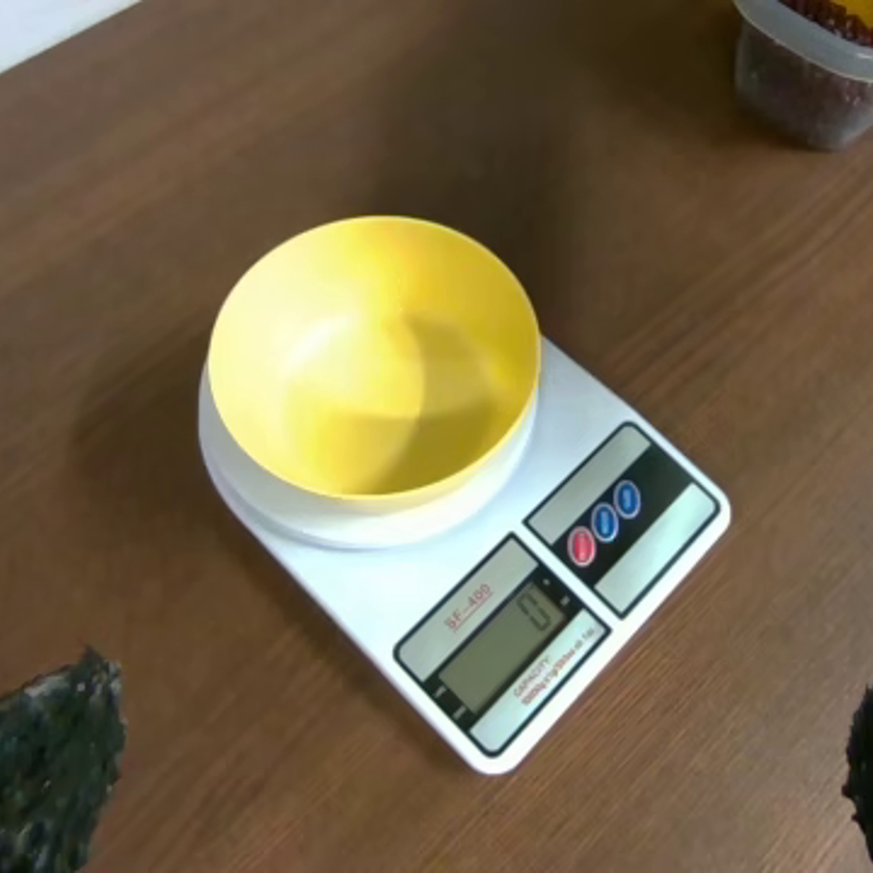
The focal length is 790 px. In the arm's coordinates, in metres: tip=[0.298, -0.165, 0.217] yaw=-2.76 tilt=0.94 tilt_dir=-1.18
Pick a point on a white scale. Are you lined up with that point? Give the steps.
White scale: pixel (493, 607)
Spot straight below the gripper: (497, 806)
Error right in the image ≈ -0.002 m
Error up in the image ≈ 0.070 m
Image right, in the arm's axes = (cos(yaw), sin(yaw)) = (cos(-2.76), sin(-2.76)) = (-0.928, -0.372)
Image up, in the arm's axes = (-sin(yaw), cos(yaw)) = (0.372, -0.928)
Move = error right * image right + error up * image up = -0.002 * (-0.928, -0.372) + 0.070 * (0.372, -0.928) = (0.028, -0.064) m
Goal = tip + move = (0.298, -0.165) + (0.028, -0.064) = (0.326, -0.229) m
Length of the move = sqrt(0.028^2 + (-0.064)^2) = 0.070 m
Lined up (within 0.02 m)? 0.070 >= 0.02, so no
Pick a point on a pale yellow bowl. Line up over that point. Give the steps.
Pale yellow bowl: pixel (377, 338)
Spot straight below the gripper: (497, 806)
Error right in the image ≈ -0.053 m
Error up in the image ≈ 0.177 m
Image right, in the arm's axes = (cos(yaw), sin(yaw)) = (cos(-2.76), sin(-2.76)) = (-0.928, -0.372)
Image up, in the arm's axes = (-sin(yaw), cos(yaw)) = (0.372, -0.928)
Move = error right * image right + error up * image up = -0.053 * (-0.928, -0.372) + 0.177 * (0.372, -0.928) = (0.115, -0.145) m
Goal = tip + move = (0.298, -0.165) + (0.115, -0.145) = (0.413, -0.310) m
Length of the move = sqrt(0.115^2 + (-0.145)^2) = 0.185 m
Lined up to begin with (within 0.02 m)? 0.185 >= 0.02, so no
